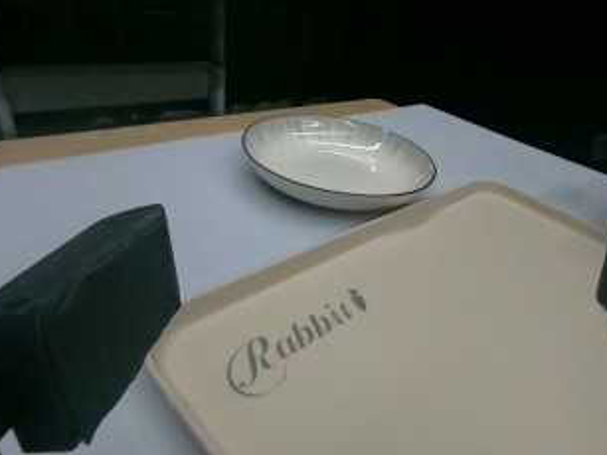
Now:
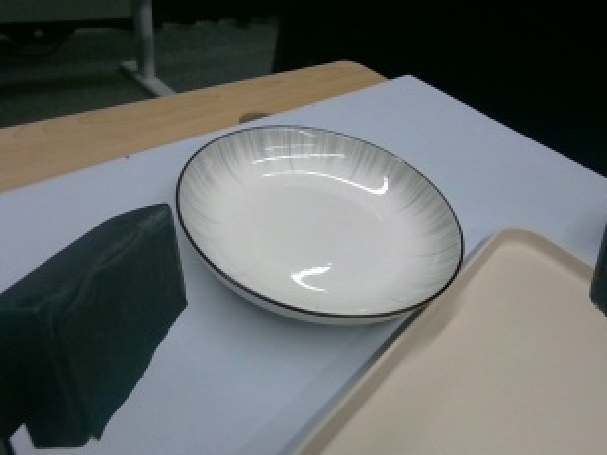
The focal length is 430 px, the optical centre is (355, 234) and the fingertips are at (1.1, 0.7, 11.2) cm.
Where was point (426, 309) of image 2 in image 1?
[404, 208]
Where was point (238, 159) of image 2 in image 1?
[282, 132]
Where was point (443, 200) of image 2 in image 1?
[421, 149]
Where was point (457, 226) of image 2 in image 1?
[431, 162]
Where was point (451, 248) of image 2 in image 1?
[426, 171]
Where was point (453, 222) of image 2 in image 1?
[427, 158]
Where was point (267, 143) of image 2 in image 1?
[302, 123]
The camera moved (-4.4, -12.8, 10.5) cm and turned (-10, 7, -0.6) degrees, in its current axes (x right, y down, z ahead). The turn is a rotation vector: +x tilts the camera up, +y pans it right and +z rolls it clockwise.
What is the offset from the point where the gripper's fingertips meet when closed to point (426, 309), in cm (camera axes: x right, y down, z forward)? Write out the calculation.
Same point in image 1: (404, 208)
Lens distortion: small
Without the rotation = (404, 208) rotated by (10, -7, 0.6) degrees = (352, 132)
Parallax in y = 132 − 309 = -177 px
Pixels from centre = 132 − 234 = -102 px
Depth = (focal length × move down − pixels from centre × move ahead) ÷ parallax = (430 × (-12.8) − (-102) × 10.5) ÷ (-177) = (-5504 − (-1071)) ÷ (-177) = -4433 ÷ (-177) = 25.0 cm
Right of the camera = (x − centre x) × depth ÷ focal length = (426 − 355) × 25.0 ÷ 430 = 4.1 cm
Down from the camera = (y − centre y) × depth ÷ focal length = (309 − 234) × 25.0 ÷ 430 = 4.4 cm
From the fingertips = (right, down, depth) − fingertips = (4.1, 4.4, 25.0) − (1.1, 0.7, 11.2) = (3.0, 3.7, 13.8) cm
Is that point where the fingertips would close? no
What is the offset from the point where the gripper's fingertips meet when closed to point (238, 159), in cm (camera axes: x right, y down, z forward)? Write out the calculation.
Same point in image 1: (282, 132)
Lens distortion: small
Without the rotation = (282, 132) rotated by (10, -7, 0.6) degrees = (222, 43)
Parallax in y = 43 − 159 = -116 px
Pixels from centre = 43 − 234 = -191 px
Depth = (focal length × move down − pixels from centre × move ahead) ÷ parallax = (430 × (-12.8) − (-191) × 10.5) ÷ (-116) = (-5504 − (-2005.5)) ÷ (-116) = -3498.5 ÷ (-116) = 30.2 cm
Right of the camera = (x − centre x) × depth ÷ focal length = (238 − 355) × 30.2 ÷ 430 = -8.2 cm
Down from the camera = (y − centre y) × depth ÷ focal length = (159 − 234) × 30.2 ÷ 430 = -5.3 cm
From the fingertips = (right, down, depth) − fingertips = (-8.2, -5.3, 30.2) − (1.1, 0.7, 11.2) = (-9.3, -6.0, 19.0) cm
Is that point where the fingertips would close? no
